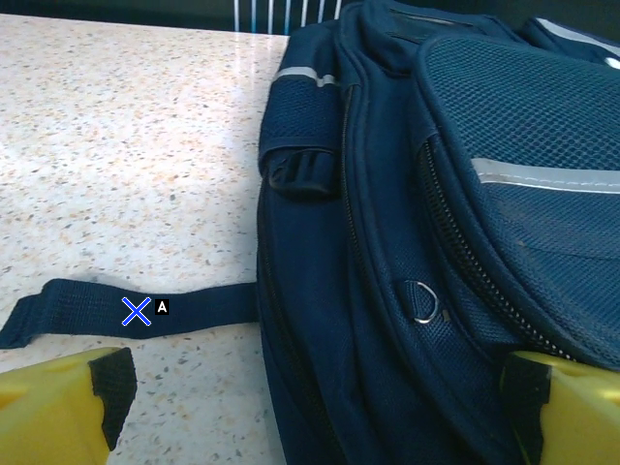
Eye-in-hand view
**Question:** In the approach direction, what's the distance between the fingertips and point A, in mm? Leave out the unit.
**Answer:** 80

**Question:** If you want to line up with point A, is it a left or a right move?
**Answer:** left

